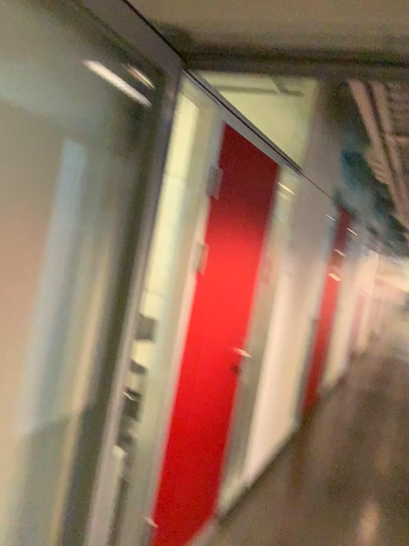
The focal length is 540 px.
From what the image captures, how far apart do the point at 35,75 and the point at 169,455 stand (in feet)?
6.26

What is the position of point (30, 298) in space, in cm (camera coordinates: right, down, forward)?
(-40, 6, 123)

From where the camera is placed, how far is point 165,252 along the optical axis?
2.05m

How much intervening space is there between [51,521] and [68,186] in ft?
3.19

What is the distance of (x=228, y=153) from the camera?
2.46m

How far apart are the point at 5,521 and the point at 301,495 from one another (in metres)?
2.65

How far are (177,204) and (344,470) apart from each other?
3.00 metres

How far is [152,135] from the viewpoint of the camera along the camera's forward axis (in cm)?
139

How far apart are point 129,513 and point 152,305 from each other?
89 centimetres

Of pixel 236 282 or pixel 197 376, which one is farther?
pixel 236 282

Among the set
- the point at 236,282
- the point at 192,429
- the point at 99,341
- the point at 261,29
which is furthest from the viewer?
the point at 236,282

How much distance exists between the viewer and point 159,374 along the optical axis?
219 centimetres

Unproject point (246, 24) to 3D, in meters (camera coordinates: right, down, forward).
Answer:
(0.11, -0.64, 1.36)

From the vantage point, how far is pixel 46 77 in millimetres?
1154

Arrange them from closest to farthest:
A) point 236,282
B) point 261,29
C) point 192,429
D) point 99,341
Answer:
point 261,29 < point 99,341 < point 192,429 < point 236,282

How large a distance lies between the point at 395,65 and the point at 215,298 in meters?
1.53

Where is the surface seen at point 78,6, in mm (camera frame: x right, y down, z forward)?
(-259, -548, 1082)

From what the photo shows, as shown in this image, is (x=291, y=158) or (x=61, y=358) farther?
(x=291, y=158)

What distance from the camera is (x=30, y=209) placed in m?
1.19

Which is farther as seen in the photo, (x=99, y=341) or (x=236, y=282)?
(x=236, y=282)

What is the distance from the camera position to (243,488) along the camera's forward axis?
3583 millimetres

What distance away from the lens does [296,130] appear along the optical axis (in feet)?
11.9

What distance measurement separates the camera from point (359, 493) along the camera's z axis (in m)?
3.85
